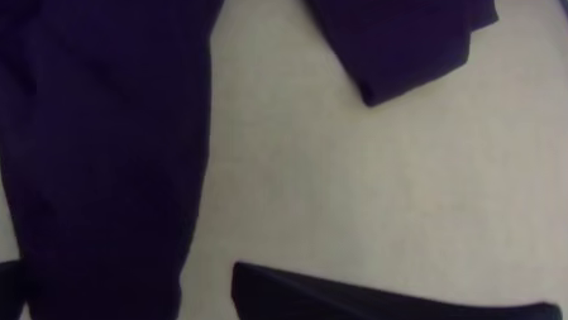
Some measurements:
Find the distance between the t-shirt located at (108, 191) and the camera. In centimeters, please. The distance from the camera to the t-shirt located at (108, 191) is 10.8 centimeters.
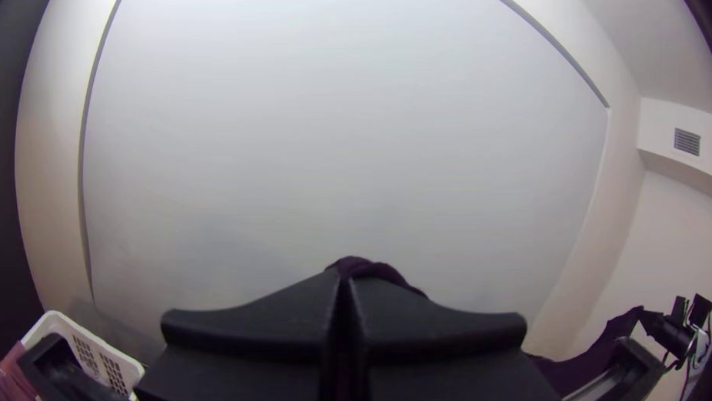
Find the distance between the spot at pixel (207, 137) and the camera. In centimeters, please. The distance from the camera to the spot at pixel (207, 137) is 52.6 centimeters.
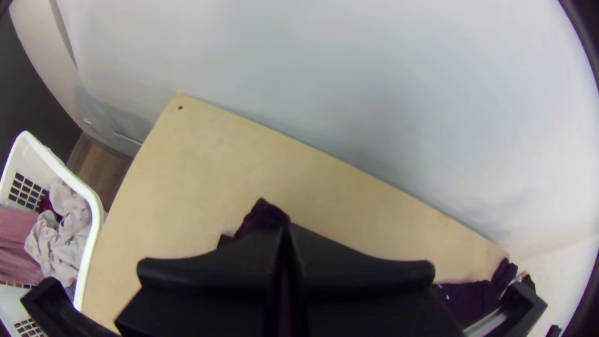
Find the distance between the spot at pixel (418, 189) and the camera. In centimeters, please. The distance from the camera to the spot at pixel (418, 189) is 39.6 centimeters.
